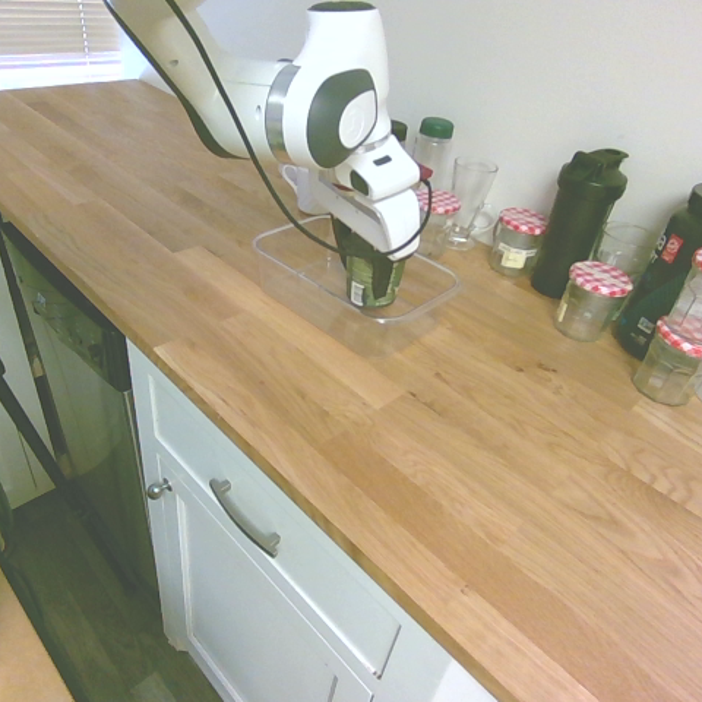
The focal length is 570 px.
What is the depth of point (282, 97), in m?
0.51
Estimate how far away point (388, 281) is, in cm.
75.4
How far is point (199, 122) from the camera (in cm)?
56.6
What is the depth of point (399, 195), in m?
0.62
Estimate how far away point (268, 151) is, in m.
0.55
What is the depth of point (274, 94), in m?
0.52
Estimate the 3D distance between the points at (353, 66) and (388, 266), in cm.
26.0
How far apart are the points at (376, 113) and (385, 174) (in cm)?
6.6
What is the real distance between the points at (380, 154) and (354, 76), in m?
0.11
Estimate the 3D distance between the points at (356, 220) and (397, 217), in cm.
8.6
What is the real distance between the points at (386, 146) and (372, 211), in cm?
7.2
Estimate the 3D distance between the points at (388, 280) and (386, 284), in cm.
0.8
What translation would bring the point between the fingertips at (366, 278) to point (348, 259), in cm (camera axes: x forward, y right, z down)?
0.8, -2.4, -2.8
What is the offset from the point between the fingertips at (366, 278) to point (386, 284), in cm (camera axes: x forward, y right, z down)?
-3.8, 2.4, 1.3
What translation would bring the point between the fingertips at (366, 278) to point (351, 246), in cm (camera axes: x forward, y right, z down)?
-0.4, -2.1, -4.4
